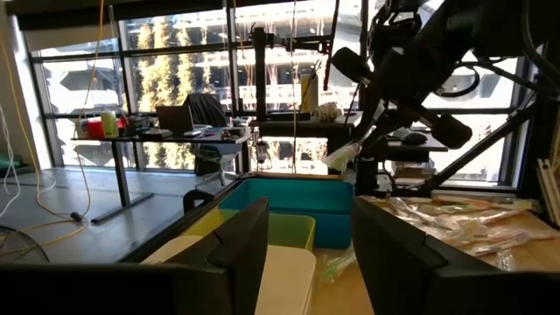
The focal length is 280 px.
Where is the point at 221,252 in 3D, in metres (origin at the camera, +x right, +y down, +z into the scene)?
(-0.014, 0.021, 0.064)

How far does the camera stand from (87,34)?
3656mm

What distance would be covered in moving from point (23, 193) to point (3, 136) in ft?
3.693

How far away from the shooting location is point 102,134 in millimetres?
2323

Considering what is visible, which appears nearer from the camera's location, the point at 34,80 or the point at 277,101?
the point at 277,101

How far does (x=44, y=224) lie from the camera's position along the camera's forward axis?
8.435ft

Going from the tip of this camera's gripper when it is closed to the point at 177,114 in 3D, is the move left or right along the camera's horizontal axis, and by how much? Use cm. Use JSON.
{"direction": "left", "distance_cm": 84.5}

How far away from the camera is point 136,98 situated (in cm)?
378.9

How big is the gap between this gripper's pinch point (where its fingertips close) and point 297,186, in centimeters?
56.1

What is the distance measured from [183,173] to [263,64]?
118.58 inches

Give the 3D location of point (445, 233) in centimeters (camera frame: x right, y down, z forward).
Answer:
(30.0, 13.4, 51.7)

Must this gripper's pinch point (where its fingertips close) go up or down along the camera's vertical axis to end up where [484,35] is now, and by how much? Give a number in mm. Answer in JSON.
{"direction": "up", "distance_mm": 132}

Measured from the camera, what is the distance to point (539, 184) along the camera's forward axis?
2.035 ft

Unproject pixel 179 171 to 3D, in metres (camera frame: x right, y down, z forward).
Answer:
(-1.412, 0.159, 3.889)

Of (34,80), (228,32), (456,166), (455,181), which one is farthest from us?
(34,80)

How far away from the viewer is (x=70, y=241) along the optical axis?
225.0 centimetres

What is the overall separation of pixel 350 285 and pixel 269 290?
161 millimetres

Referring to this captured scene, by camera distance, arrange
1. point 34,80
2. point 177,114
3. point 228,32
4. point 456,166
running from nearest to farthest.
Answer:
point 456,166, point 177,114, point 228,32, point 34,80

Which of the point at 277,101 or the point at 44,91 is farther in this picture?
the point at 44,91

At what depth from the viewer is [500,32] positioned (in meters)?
0.248

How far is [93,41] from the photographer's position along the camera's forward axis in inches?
143.90

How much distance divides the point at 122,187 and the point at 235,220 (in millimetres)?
3218

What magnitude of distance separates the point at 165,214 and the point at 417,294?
2.977m

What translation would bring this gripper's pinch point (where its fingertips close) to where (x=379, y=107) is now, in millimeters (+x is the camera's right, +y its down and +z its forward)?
(110, -85, 240)

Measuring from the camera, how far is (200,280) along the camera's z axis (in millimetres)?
42

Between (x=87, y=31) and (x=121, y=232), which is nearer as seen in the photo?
(x=121, y=232)

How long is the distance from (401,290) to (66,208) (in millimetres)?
3584
